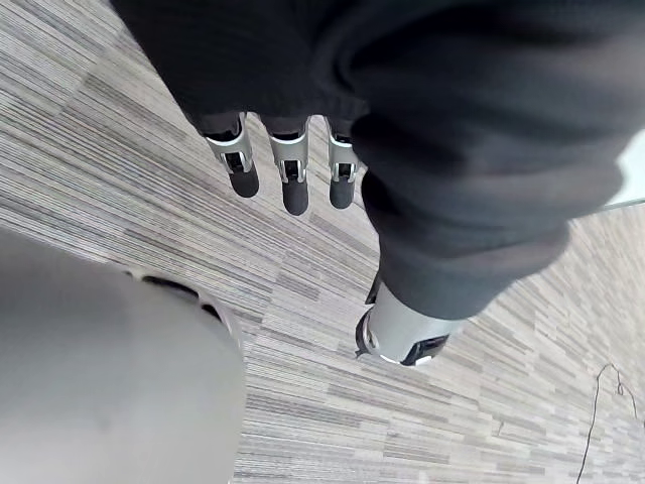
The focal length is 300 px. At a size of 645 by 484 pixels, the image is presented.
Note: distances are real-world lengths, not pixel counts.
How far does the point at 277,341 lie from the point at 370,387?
0.289 meters

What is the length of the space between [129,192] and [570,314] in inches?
83.99

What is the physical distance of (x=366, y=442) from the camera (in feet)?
2.362

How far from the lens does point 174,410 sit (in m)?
0.099

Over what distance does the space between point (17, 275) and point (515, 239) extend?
0.126m

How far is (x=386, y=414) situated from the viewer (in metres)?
0.770

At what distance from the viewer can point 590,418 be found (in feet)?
5.677

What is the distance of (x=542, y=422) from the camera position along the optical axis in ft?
4.352

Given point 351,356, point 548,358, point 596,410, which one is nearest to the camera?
point 351,356

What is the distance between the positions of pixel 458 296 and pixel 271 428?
2.039ft

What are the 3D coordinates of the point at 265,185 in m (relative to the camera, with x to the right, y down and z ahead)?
(-0.139, -0.138, 0.633)

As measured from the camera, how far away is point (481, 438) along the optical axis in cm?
101.8

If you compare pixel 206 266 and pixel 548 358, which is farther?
pixel 548 358

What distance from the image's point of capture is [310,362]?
2.137 feet

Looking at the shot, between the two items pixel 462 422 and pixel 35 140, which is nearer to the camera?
pixel 35 140

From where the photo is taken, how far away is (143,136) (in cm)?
50.3

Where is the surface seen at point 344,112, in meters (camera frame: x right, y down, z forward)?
(0.003, -0.031, 0.068)

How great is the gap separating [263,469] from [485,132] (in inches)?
26.97

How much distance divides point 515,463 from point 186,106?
1542mm

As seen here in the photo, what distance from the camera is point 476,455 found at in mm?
990

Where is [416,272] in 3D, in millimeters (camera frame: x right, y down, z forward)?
(21, 5, 74)

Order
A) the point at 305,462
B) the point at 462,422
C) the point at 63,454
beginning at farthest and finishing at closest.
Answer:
the point at 462,422, the point at 305,462, the point at 63,454
